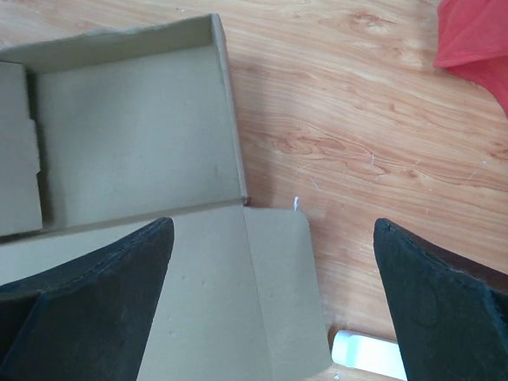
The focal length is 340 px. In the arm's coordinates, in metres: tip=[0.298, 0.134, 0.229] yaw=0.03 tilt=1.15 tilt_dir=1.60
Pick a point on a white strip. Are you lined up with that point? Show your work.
White strip: at (358, 351)
Where the gripper would land if lowered vertically: (270, 256)
Offset right in the image ≈ 0.082 m
Offset up in the image ≈ -0.090 m
Image right, in the arm's axes = (cos(yaw), sin(yaw)) = (cos(0.03), sin(0.03)) = (1.000, 0.030)
Image up, in the arm's axes = (-sin(yaw), cos(yaw)) = (-0.030, 1.000)
Move = offset right · image right + offset up · image up = 0.082 · (1.000, 0.030) + (-0.090) · (-0.030, 1.000) = (0.085, -0.088) m
Target = tip + move = (0.298, 0.134) + (0.085, -0.088) = (0.383, 0.046) m
Length of the move = √(0.085² + (-0.088)²) = 0.122 m
Lined up (within 0.02 m)? 0.122 ≥ 0.02, so no
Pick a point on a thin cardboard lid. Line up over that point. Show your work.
Thin cardboard lid: at (238, 325)
Where the gripper would land if lowered vertically: (270, 256)
Offset right in the image ≈ -0.032 m
Offset up in the image ≈ -0.068 m
Image right, in the arm's axes = (cos(yaw), sin(yaw)) = (cos(0.03), sin(0.03)) = (1.000, 0.030)
Image up, in the arm's axes = (-sin(yaw), cos(yaw)) = (-0.030, 1.000)
Move = offset right · image right + offset up · image up = -0.032 · (1.000, 0.030) + (-0.068) · (-0.030, 1.000) = (-0.030, -0.069) m
Target = tip + move = (0.298, 0.134) + (-0.030, -0.069) = (0.268, 0.065) m
Length of the move = √((-0.030)² + (-0.069)²) = 0.075 m
Lined up before the move (within 0.02 m)? 0.075 ≥ 0.02, so no
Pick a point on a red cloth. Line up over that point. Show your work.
Red cloth: at (497, 18)
Where the gripper would land if lowered vertically: (270, 256)
Offset right in the image ≈ 0.206 m
Offset up in the image ≈ 0.201 m
Image right, in the arm's axes = (cos(yaw), sin(yaw)) = (cos(0.03), sin(0.03)) = (1.000, 0.030)
Image up, in the arm's axes = (-sin(yaw), cos(yaw)) = (-0.030, 1.000)
Move = offset right · image right + offset up · image up = 0.206 · (1.000, 0.030) + 0.201 · (-0.030, 1.000) = (0.200, 0.207) m
Target = tip + move = (0.298, 0.134) + (0.200, 0.207) = (0.498, 0.341) m
Length of the move = √(0.200² + 0.207²) = 0.288 m
Lined up before the move (within 0.02 m)? 0.288 ≥ 0.02, so no
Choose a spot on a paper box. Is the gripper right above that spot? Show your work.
Paper box: at (132, 107)
Where the gripper would land if lowered vertically: (270, 256)
Offset right in the image ≈ -0.166 m
Offset up in the image ≈ 0.175 m
Image right, in the arm's axes = (cos(yaw), sin(yaw)) = (cos(0.03), sin(0.03)) = (1.000, 0.030)
Image up, in the arm's axes = (-sin(yaw), cos(yaw)) = (-0.030, 1.000)
Move = offset right · image right + offset up · image up = -0.166 · (1.000, 0.030) + 0.175 · (-0.030, 1.000) = (-0.171, 0.170) m
Target = tip + move = (0.298, 0.134) + (-0.171, 0.170) = (0.127, 0.304) m
Length of the move = √((-0.171)² + 0.170²) = 0.241 m
Lined up (within 0.02 m)? 0.241 ≥ 0.02, so no
